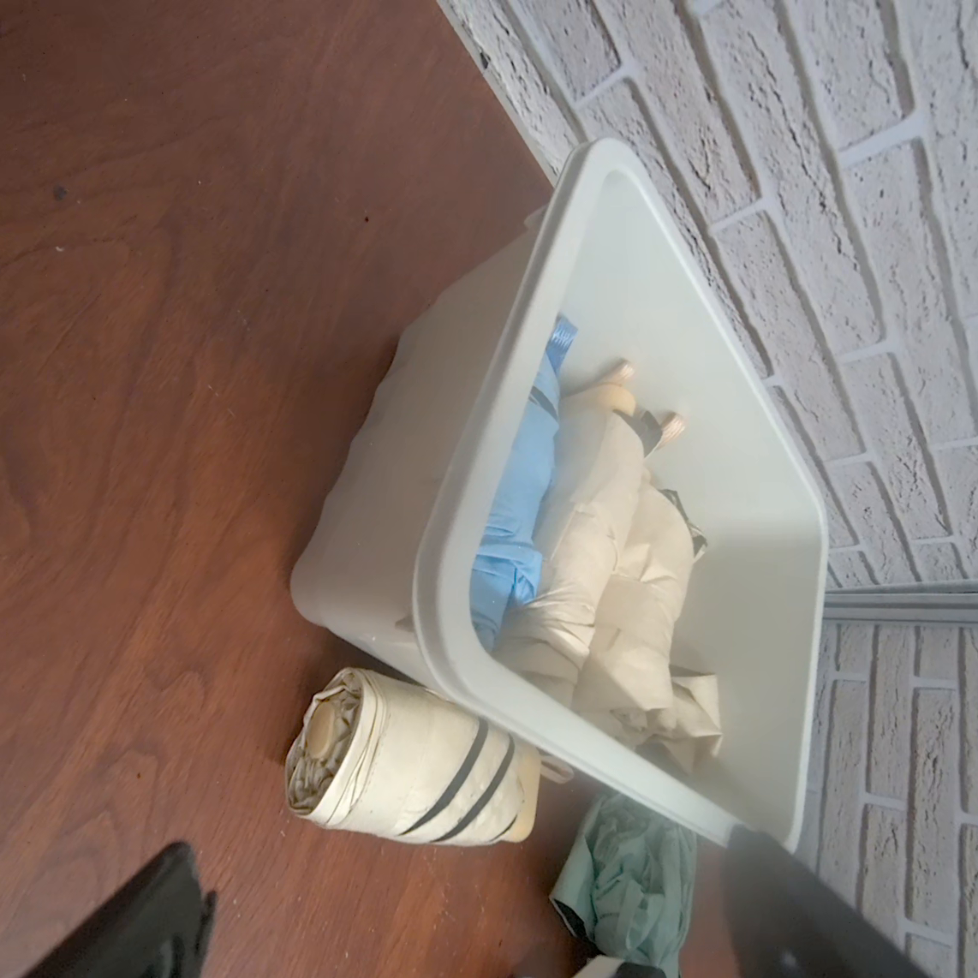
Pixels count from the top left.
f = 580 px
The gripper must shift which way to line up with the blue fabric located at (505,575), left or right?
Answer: right
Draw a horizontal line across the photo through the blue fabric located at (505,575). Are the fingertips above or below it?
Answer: below
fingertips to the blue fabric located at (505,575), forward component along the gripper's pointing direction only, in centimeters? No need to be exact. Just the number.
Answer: 14
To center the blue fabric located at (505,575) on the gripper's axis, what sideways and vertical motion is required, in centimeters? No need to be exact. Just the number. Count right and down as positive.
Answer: [1, 4]
